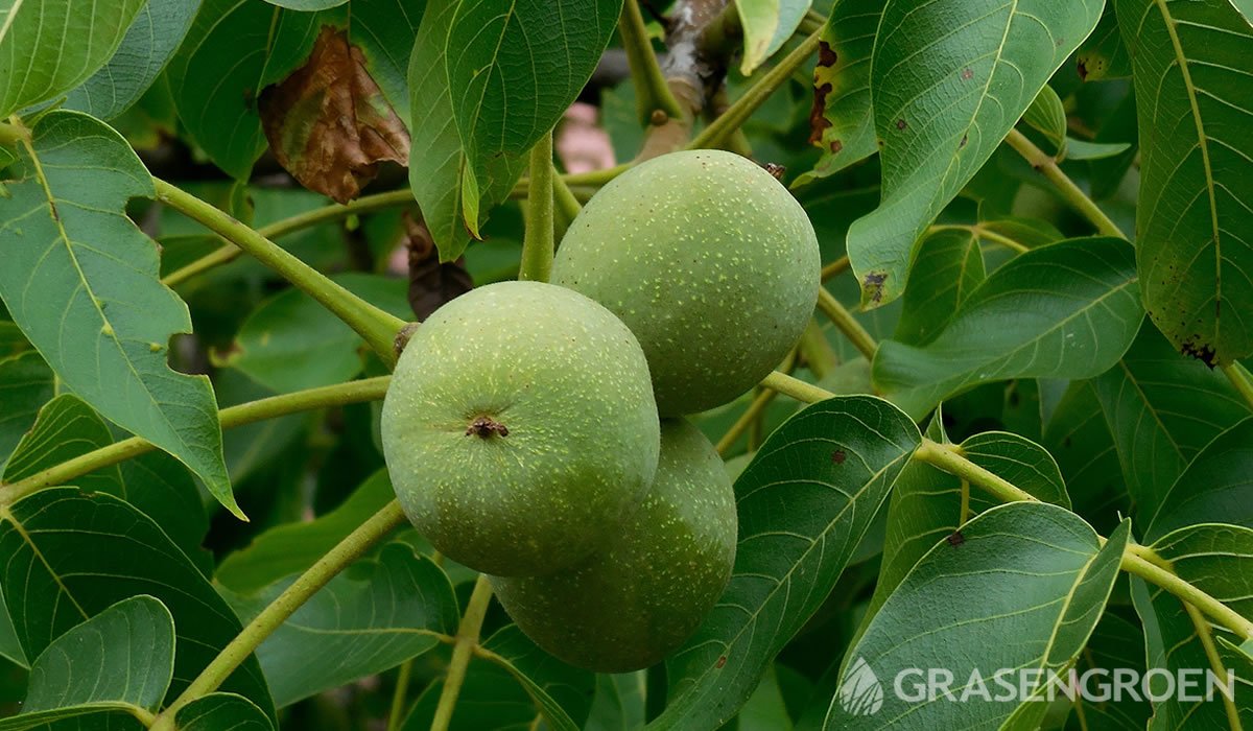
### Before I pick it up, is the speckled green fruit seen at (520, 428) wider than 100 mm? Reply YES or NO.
NO

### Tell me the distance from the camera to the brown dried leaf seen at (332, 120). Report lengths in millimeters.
392

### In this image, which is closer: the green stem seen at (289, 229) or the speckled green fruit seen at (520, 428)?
speckled green fruit

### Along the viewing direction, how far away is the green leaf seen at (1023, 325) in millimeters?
391

